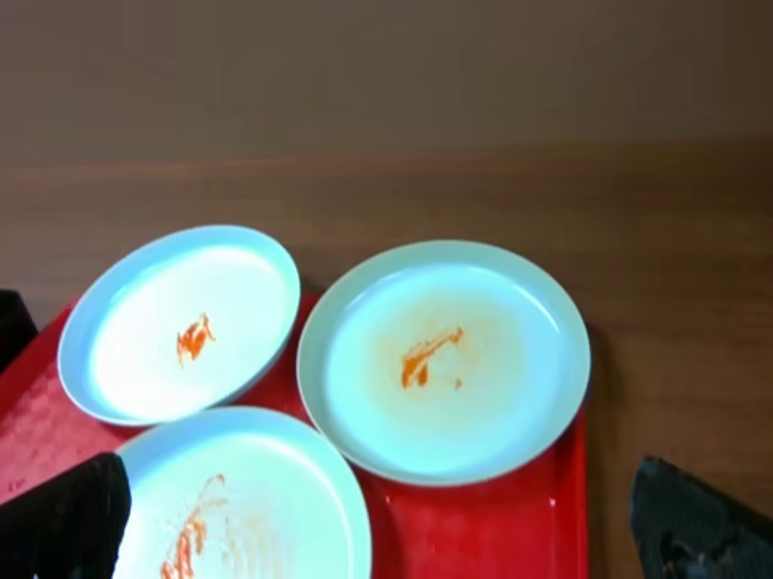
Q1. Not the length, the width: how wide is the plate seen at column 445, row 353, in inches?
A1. 7.1 inches.

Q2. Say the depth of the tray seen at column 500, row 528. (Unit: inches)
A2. 10.8 inches.

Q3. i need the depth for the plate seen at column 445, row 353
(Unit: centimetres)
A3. 35.1 centimetres.

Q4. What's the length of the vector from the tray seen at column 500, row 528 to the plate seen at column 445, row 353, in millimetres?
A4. 115 millimetres.

